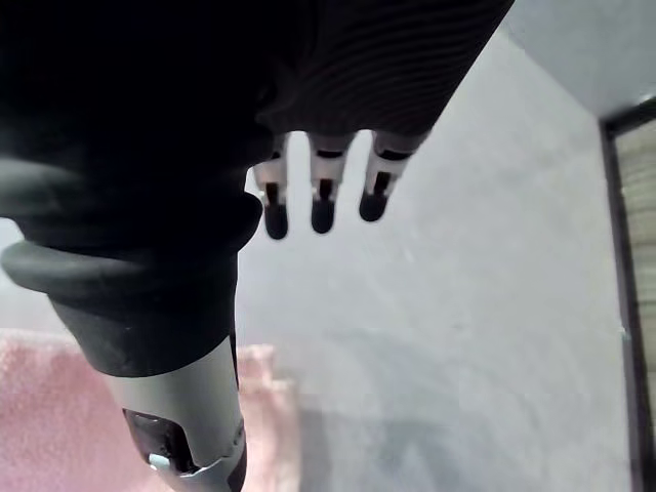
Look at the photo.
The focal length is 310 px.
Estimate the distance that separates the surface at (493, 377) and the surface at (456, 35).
40.8 centimetres.
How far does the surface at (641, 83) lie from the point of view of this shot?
57.3 centimetres.
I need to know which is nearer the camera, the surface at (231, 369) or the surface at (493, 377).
The surface at (231, 369).
